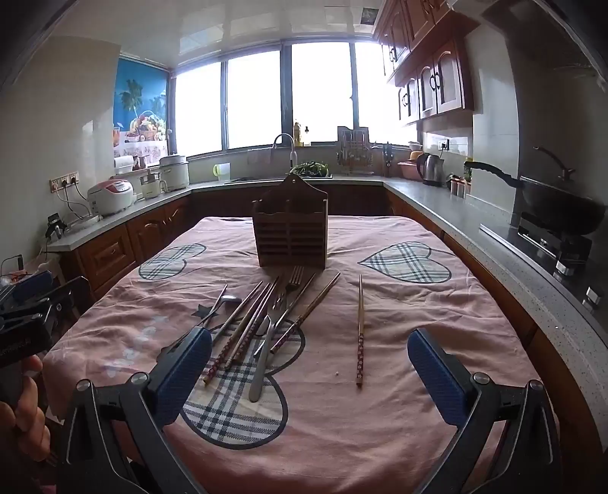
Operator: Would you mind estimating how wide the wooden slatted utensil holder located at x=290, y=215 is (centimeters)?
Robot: 14.6 cm.
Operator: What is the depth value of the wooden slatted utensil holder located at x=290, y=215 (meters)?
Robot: 0.437 m.
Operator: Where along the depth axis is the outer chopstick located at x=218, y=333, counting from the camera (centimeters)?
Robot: 30.0 cm.
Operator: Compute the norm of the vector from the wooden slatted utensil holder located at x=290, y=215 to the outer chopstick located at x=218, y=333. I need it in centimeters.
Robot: 24.9 cm.
